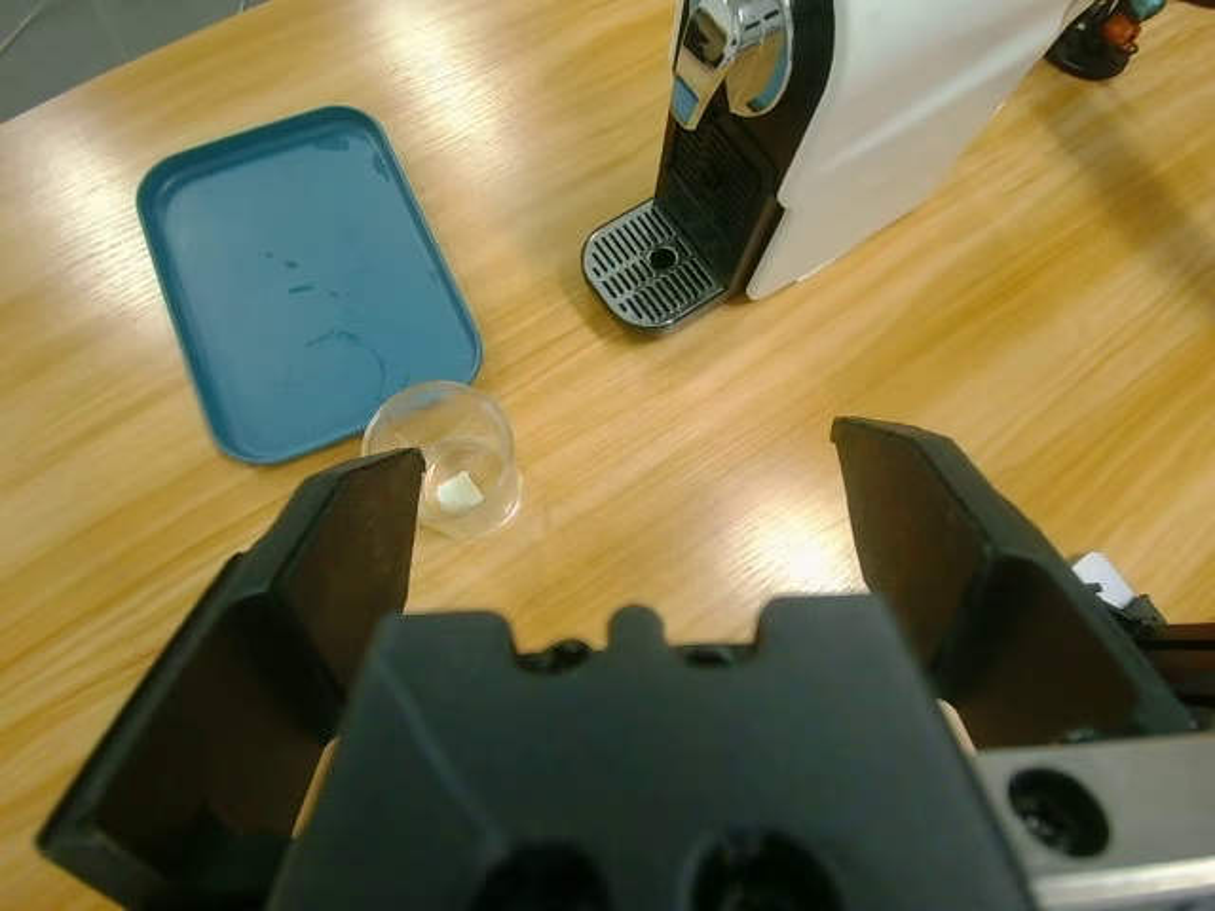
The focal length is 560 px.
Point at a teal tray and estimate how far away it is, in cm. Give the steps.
Location: (297, 264)
Edge pixels: (175, 329), (429, 233)
Size in the image = √((429 − 175)² + (329 − 233)²) = 272 px
Real size ≈ 17.2 cm
Distance = focal length × real size / size in the image = 560 × 17.2 / 272 = 35.4 cm
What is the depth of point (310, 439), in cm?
35.4
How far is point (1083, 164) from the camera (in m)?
0.466
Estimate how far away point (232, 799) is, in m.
0.070
